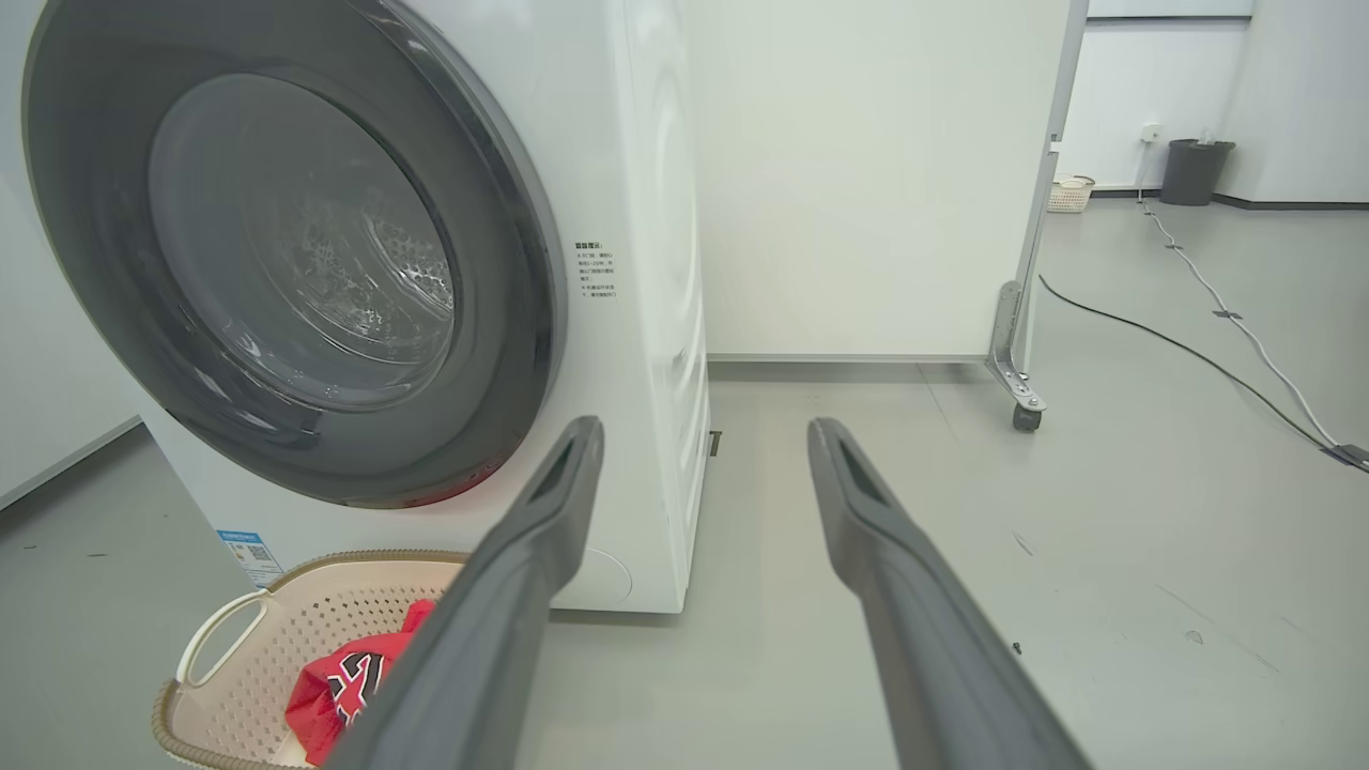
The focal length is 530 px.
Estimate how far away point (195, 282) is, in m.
0.47
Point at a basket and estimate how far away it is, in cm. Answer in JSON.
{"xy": [339, 600], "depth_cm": 57.1}
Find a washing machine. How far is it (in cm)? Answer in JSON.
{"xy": [364, 196], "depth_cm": 42.5}
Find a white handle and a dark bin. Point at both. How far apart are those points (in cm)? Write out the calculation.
White handle: pixel (254, 597), depth: about 50.9 cm
Dark bin: pixel (1195, 162), depth: about 218.4 cm
Gap across the image: about 292.1 cm
Depth gap = 218.4 - 50.9 = 167.5 cm
Distance = sqrt(gap across the image^2 + depth gap^2) = sqrt(292.1^2 + 167.5^2) = 336.7 cm
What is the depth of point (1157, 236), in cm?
184.3
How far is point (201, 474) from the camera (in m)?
0.58
